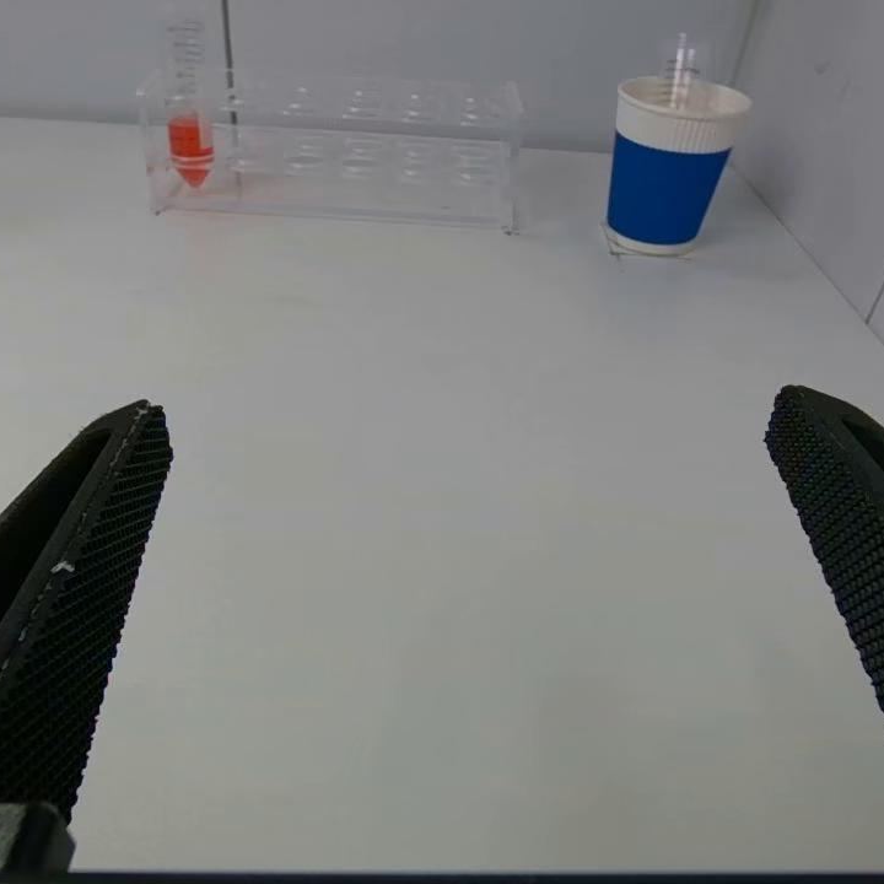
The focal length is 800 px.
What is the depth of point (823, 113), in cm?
51.0
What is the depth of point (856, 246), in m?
0.467
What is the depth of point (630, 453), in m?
0.346
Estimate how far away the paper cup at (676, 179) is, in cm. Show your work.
Physical size ≈ 8.8 cm
Endpoints: (670, 254), (683, 107)
Apparent size = √((683 − 670)² + (254 − 107)²) = 148 px
Depth = focal length × physical size / apparent size = 800 × 8.8 / 148 = 47.6 cm
